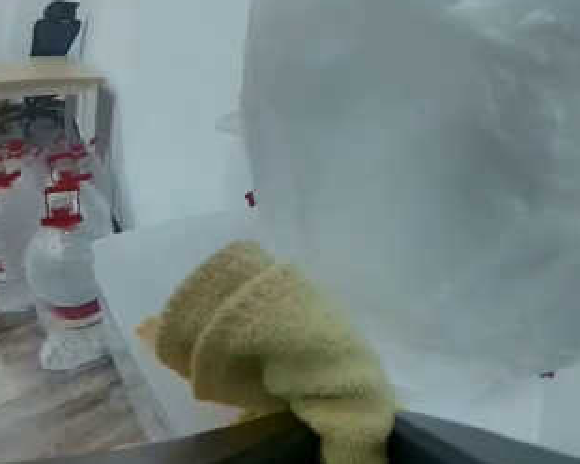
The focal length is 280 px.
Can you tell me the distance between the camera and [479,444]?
0.054m

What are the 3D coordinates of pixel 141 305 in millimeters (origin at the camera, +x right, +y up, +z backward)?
(-75, -35, -136)

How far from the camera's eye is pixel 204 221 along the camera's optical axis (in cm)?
21.5

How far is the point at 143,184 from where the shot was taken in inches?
37.20

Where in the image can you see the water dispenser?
(146, 302)

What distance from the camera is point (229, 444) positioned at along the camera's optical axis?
6.9cm

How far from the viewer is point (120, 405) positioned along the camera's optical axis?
0.748 meters

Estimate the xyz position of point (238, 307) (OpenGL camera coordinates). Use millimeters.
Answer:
(-16, -23, -85)

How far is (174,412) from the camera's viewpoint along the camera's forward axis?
9.4cm

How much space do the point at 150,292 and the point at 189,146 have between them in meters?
0.571

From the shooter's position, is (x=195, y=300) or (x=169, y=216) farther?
(x=169, y=216)

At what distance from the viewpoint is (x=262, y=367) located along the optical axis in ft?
0.279

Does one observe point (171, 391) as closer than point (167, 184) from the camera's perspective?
Yes

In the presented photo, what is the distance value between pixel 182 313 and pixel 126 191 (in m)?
1.226

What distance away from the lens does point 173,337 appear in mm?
92

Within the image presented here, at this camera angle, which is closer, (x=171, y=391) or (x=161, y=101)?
(x=171, y=391)

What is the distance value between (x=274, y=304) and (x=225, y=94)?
529mm

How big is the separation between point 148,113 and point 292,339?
95.5cm
